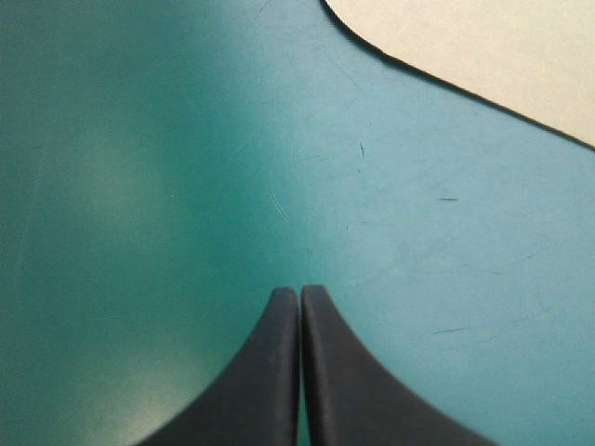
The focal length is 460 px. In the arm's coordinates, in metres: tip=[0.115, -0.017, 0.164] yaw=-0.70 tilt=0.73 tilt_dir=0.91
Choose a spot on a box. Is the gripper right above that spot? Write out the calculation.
Box: pixel (503, 45)
Going straight down, the gripper lands at: (309, 347)
Gap right in the picture ≈ 0.116 m
Gap up in the picture ≈ 0.158 m
Picture right, in the arm's axes = (cos(yaw), sin(yaw)) = (cos(-0.70), sin(-0.70)) = (0.765, -0.644)
Picture up, in the arm's axes = (-sin(yaw), cos(yaw)) = (0.644, 0.765)
Move = gap right × picture right + gap up × picture up = 0.116 × (0.765, -0.644) + 0.158 × (0.644, 0.765) = (0.190, 0.046) m
New position = tip + move = (0.115, -0.017) + (0.190, 0.046) = (0.305, 0.029) m
Distance to move = √(0.190² + 0.046²) = 0.195 m
Lined up (within 0.02 m)? 0.195 ≥ 0.02, so no
